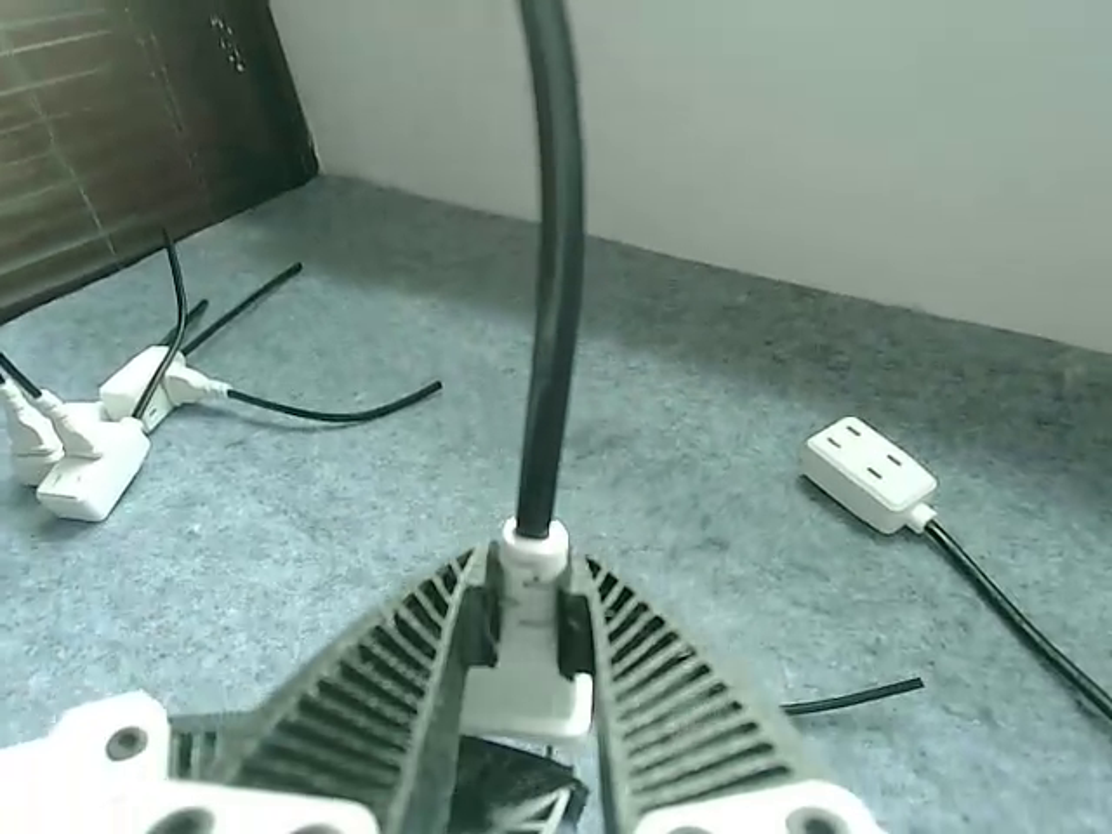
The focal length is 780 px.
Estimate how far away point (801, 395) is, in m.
0.394
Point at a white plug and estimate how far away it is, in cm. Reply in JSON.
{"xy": [852, 461], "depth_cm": 32.6}
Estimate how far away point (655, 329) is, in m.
0.456
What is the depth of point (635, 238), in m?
0.533
